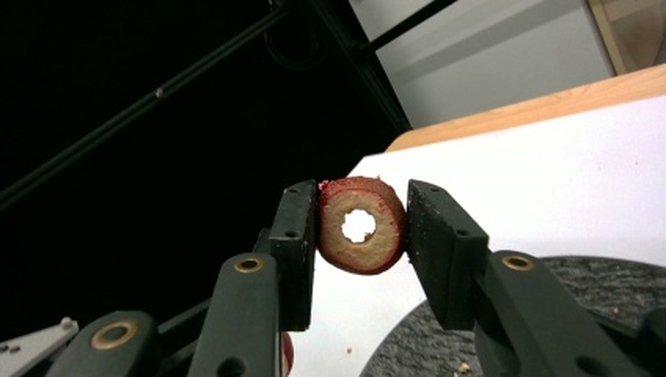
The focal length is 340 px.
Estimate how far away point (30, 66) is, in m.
1.021
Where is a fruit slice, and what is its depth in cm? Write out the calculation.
Location: (366, 256)
Edge pixels: (360, 274), (363, 176)
Size in pixels = sqrt((363 - 360)^2 + (274 - 176)^2) = 98 px
Actual size: about 2.5 cm
Depth = focal length * actual size / size in pixels = 340 * 2.5 / 98 = 8.7 cm
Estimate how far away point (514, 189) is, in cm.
29.9
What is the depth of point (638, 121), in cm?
27.0
